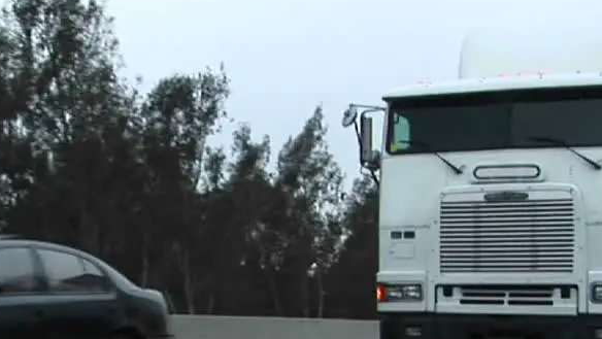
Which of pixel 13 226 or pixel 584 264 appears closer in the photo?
pixel 584 264

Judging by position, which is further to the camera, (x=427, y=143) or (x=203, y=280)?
(x=203, y=280)

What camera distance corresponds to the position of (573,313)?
1161 cm

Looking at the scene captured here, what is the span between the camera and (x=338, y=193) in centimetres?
7660

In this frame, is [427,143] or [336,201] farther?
[336,201]

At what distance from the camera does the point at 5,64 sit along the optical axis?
179ft

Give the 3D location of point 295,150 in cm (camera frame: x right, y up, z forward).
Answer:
(-37, 113, 7424)

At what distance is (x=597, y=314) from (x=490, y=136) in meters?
2.06

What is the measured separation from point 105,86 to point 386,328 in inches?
1736

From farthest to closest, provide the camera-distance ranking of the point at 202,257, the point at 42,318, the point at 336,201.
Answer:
the point at 336,201 > the point at 202,257 > the point at 42,318

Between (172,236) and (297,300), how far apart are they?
21.6 meters

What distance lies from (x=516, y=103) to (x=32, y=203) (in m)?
43.4

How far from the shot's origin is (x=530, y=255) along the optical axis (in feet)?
38.6

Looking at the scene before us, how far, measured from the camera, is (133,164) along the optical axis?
5570 cm

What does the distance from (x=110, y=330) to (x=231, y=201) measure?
5354cm

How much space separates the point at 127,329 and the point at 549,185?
4325 millimetres

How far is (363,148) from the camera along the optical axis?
1255cm

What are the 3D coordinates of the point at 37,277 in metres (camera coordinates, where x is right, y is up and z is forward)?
(-2.33, -0.95, 10.42)

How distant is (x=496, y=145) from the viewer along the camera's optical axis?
12159 mm

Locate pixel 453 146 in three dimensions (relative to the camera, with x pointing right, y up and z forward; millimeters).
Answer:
(1533, 224, 12294)

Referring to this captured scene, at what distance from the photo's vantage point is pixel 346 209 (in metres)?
78.7

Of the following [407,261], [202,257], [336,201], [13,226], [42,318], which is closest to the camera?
[42,318]

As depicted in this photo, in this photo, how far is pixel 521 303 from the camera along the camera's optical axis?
38.6ft
